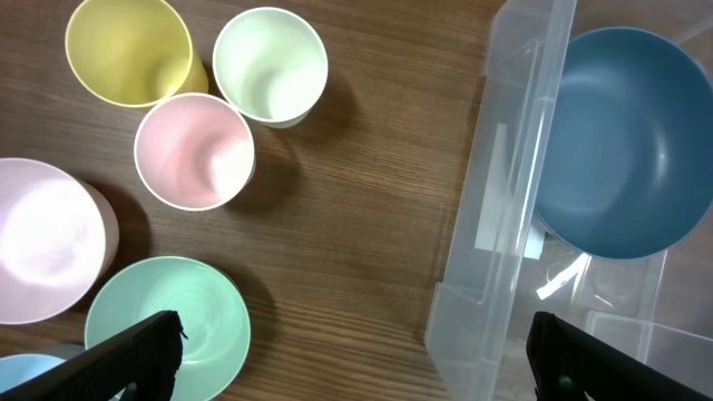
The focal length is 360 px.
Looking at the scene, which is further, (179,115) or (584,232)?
(584,232)

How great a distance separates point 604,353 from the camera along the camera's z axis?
0.225ft

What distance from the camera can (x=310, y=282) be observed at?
1.087ft

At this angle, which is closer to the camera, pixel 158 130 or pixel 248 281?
pixel 158 130

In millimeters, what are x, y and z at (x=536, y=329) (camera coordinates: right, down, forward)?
(46, 33, 92)

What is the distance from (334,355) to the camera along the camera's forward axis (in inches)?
13.20

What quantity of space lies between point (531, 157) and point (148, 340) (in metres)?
0.213

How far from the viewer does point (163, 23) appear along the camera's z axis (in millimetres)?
259

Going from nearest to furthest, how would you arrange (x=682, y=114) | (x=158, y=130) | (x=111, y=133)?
(x=158, y=130) < (x=111, y=133) < (x=682, y=114)

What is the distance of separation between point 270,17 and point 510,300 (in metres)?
0.243

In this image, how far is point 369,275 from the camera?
1.110ft

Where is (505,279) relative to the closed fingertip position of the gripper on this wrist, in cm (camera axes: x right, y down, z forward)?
(9.3, 1.4, 12.8)

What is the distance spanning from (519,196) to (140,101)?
29.3cm

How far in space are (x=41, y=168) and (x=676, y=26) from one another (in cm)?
60.2

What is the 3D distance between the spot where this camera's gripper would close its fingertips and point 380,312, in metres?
0.256

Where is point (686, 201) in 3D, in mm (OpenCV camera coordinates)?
(305, -1, 330)

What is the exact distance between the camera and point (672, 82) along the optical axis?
328 mm

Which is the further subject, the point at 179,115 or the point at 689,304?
the point at 689,304

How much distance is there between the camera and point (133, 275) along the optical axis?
10.96 inches

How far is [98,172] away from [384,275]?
0.267m

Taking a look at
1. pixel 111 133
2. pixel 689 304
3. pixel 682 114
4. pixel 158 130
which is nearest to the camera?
pixel 158 130

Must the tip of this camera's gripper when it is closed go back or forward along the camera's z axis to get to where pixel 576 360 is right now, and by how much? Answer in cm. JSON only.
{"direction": "back", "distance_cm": 2.0}

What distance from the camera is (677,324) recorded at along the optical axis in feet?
1.260

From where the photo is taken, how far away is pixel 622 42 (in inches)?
12.79

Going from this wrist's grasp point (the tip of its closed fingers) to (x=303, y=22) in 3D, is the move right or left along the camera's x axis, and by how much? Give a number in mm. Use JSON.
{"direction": "left", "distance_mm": 35}

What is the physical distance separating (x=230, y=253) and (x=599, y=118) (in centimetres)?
38.2

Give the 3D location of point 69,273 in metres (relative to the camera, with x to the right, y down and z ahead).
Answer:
(-0.241, 0.060, 0.300)
